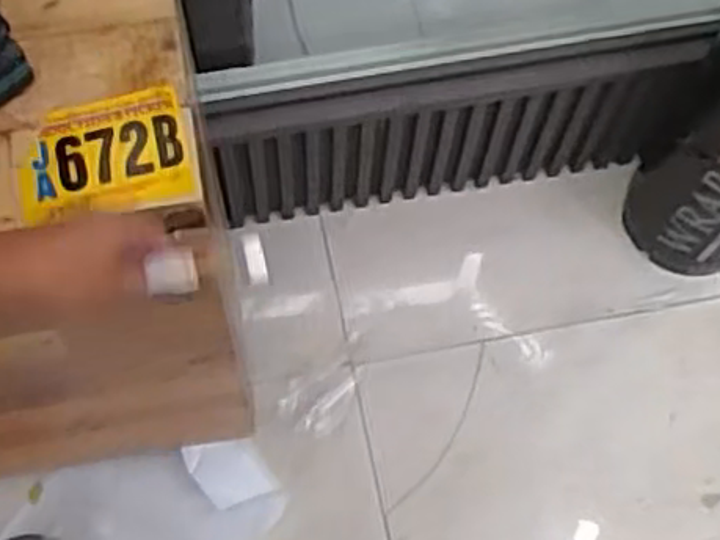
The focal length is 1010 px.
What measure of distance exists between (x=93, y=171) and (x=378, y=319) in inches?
29.67

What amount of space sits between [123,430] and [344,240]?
51.4cm

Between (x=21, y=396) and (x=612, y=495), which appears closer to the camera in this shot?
(x=21, y=396)

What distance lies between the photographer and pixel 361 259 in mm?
1554

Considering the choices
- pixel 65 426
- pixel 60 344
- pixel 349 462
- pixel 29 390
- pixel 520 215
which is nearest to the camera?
pixel 60 344

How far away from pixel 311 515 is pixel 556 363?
0.417 meters

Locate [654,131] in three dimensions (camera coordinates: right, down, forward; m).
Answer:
(0.428, -0.202, 1.484)

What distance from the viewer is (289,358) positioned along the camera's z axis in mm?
1503

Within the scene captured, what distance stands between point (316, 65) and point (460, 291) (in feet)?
1.330

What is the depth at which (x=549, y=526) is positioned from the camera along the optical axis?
1.386 metres

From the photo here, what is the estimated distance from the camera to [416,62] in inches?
52.42

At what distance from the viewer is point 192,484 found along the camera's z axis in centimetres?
136.0

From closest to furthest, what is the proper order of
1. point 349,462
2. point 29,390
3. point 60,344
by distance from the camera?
point 60,344 < point 29,390 < point 349,462

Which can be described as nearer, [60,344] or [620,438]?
[60,344]

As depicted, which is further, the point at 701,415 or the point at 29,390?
the point at 701,415

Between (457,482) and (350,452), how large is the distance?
15.8 cm

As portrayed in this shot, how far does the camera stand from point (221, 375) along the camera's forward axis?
3.472 ft

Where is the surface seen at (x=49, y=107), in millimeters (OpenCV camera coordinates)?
(-261, -136, 843)

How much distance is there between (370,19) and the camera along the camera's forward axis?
176.7 centimetres

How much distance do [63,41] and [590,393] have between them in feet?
2.996

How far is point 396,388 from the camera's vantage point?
4.849 ft

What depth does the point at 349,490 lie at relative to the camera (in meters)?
1.390

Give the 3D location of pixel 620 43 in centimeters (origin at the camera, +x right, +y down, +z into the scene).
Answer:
(32.5, -28.3, 127.6)
